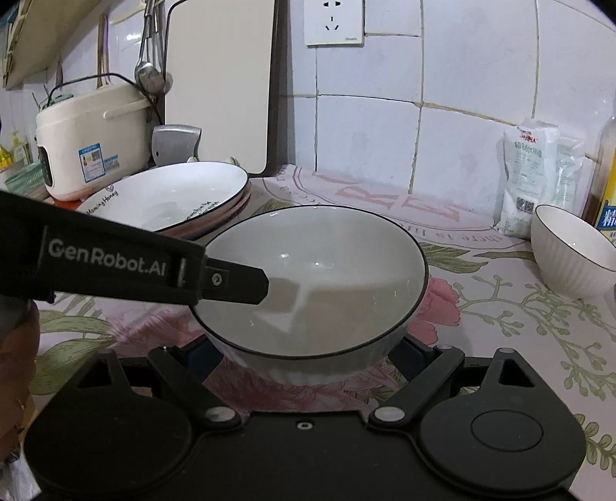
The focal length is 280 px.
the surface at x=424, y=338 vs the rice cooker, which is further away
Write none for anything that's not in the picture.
The rice cooker
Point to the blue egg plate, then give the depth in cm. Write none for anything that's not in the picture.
none
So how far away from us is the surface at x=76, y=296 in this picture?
Roughly 21.1 centimetres
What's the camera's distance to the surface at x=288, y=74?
Roughly 37.4 centimetres
